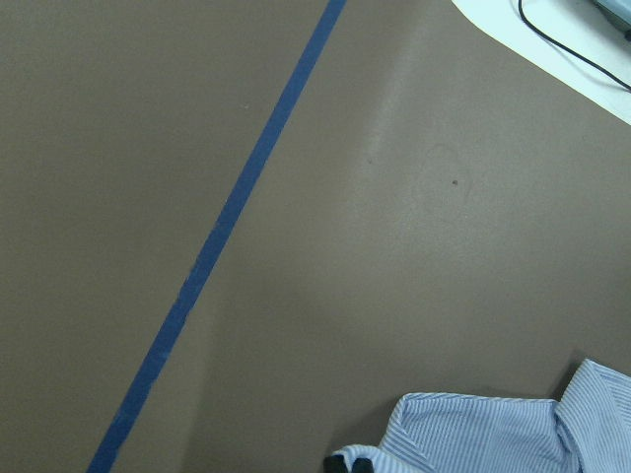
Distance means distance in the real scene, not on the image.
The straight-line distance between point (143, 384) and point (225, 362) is 1.6 in.
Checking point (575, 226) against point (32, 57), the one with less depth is point (32, 57).
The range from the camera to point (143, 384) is 9.1 in.
